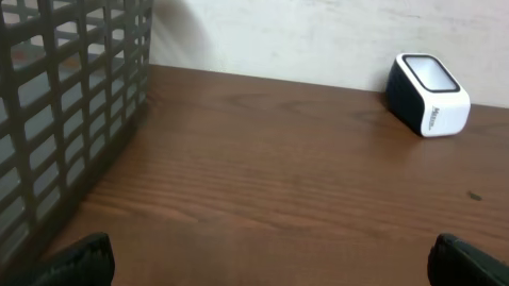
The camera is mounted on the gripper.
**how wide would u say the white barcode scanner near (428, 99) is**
From the image, the width of the white barcode scanner near (428, 99) is estimated at 13.8 cm.

